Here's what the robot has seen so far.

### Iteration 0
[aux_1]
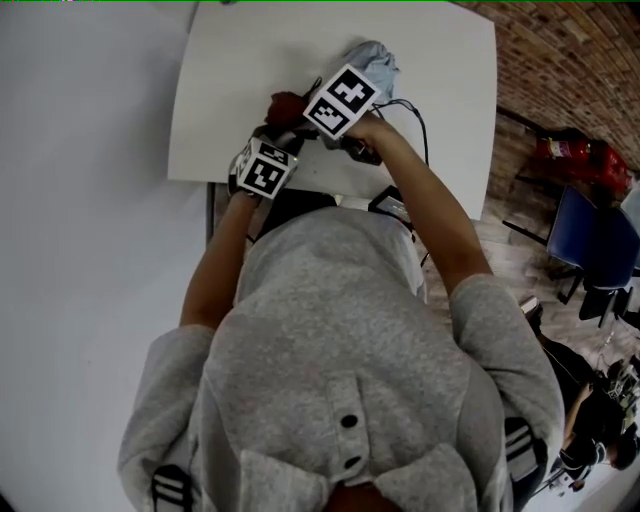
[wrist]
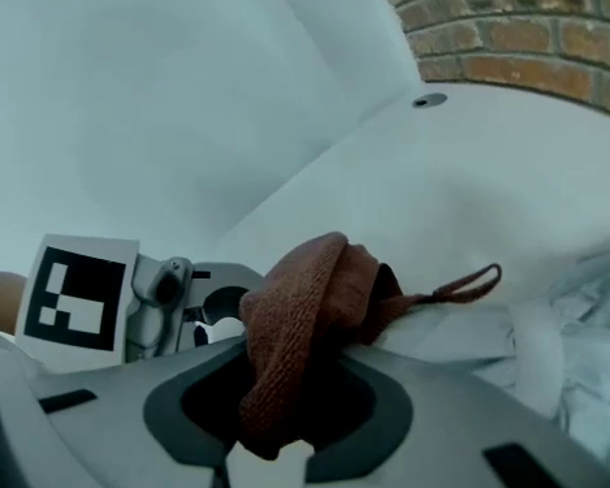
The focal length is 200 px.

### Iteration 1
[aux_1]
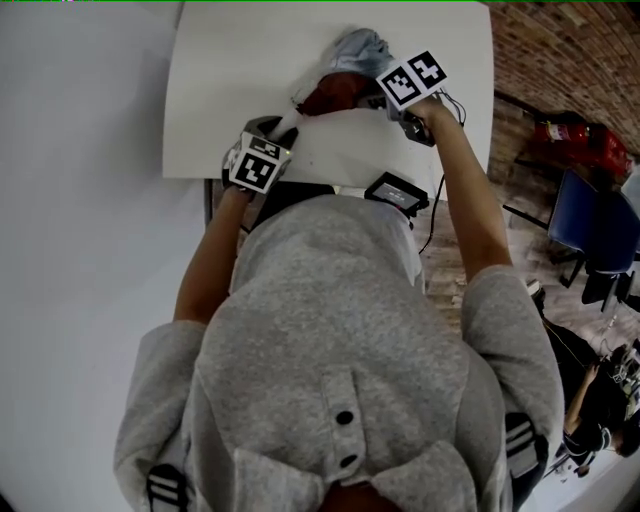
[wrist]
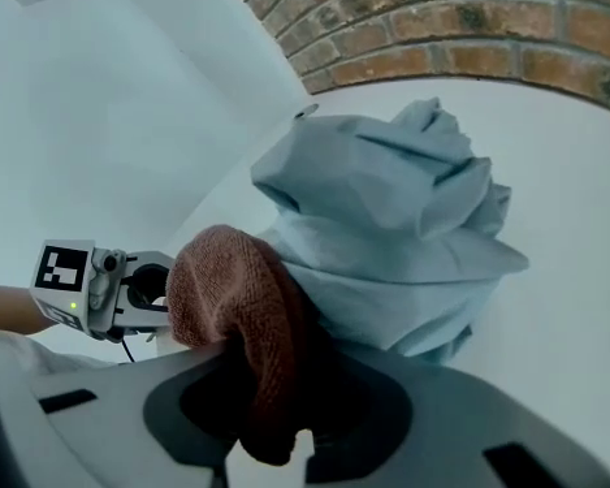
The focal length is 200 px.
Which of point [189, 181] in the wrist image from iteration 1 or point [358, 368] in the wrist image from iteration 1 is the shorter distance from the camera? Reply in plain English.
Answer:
Point [358, 368] in the wrist image from iteration 1 is closer.
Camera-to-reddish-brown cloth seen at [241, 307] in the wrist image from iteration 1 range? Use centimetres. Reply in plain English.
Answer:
7.6 centimetres from the camera.
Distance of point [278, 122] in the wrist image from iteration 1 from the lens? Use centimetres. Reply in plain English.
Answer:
The depth is 48.0 centimetres.
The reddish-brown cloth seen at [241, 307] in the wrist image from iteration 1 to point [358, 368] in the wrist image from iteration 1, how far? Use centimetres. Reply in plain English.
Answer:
I get 5.2 centimetres.
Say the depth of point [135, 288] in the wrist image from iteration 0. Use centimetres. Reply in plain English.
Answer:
Estimated at 8.6 centimetres.
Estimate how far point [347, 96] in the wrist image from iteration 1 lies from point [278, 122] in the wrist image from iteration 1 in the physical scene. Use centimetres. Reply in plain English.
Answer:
The distance is about 20.3 centimetres.
